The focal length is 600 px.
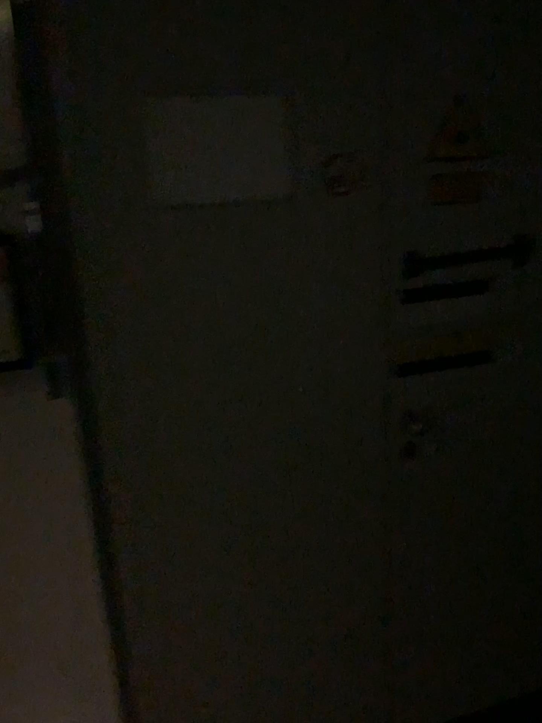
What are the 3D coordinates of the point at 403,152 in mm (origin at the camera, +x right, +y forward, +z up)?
(302, 1354, 453)

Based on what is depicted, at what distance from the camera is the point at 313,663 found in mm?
1627

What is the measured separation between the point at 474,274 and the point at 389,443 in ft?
1.55

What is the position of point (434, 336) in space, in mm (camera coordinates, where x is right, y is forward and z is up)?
(411, 1494, 43)

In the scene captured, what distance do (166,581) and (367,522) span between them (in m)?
0.53

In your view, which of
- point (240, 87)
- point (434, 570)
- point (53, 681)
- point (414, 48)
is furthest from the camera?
point (434, 570)

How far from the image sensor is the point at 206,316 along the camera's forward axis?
131cm

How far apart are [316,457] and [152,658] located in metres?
0.64

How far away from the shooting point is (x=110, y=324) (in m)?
1.26

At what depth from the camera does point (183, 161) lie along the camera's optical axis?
122 cm

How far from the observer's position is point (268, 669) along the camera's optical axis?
5.21 feet

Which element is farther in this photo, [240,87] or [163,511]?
[163,511]

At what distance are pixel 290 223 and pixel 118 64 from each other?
1.51ft

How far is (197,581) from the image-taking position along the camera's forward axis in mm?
1463

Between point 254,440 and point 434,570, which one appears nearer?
point 254,440

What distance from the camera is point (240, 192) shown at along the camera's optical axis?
1.27 metres

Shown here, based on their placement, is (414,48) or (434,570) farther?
(434,570)

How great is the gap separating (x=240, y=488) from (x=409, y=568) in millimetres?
565

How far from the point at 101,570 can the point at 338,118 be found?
1148 mm

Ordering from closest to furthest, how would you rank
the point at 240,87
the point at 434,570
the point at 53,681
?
the point at 240,87
the point at 53,681
the point at 434,570

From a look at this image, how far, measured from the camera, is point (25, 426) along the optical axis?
127 centimetres

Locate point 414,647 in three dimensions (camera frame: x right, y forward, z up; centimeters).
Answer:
(42, 172, -84)

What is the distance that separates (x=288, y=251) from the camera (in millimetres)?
1332
